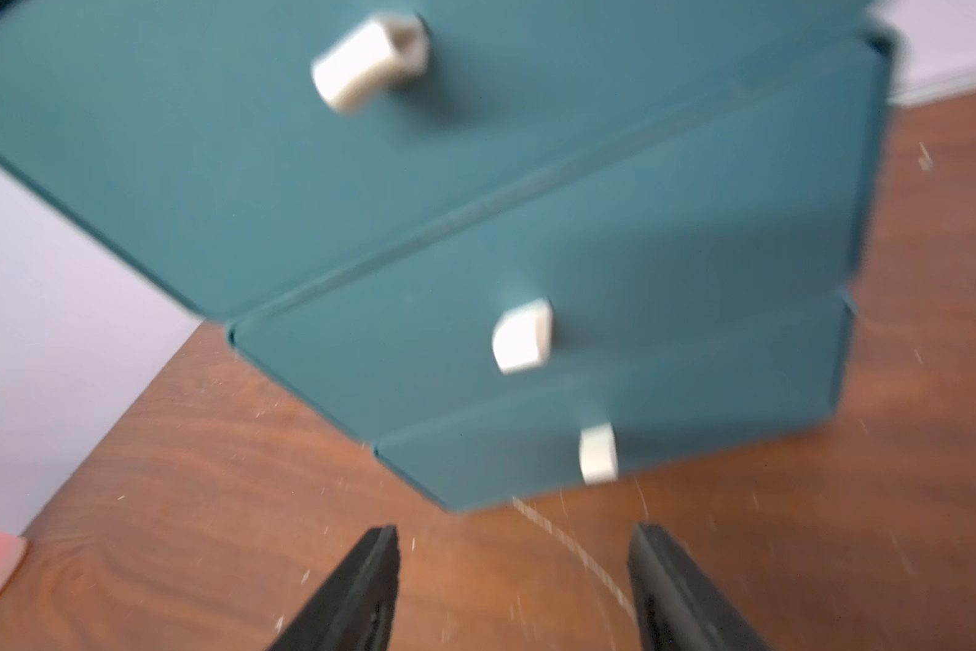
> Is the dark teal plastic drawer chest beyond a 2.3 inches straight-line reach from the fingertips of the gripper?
Yes
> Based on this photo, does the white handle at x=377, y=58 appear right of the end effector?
No
